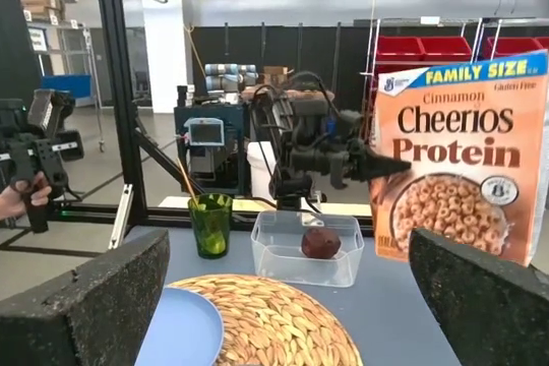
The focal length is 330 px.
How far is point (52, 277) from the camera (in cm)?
196.3
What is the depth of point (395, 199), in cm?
52.5
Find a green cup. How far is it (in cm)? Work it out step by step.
Position in the image: (209, 208)
Edges: (210, 193), (210, 258)
Span in the image = 258 - 193 = 65 px
True span ≈ 13.2 cm
Depth = focal length × true span / span in the image = 330 × 13.2 / 65 = 67.0 cm
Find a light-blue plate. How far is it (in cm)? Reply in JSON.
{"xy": [183, 341], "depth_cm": 43.0}
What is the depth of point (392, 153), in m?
0.514
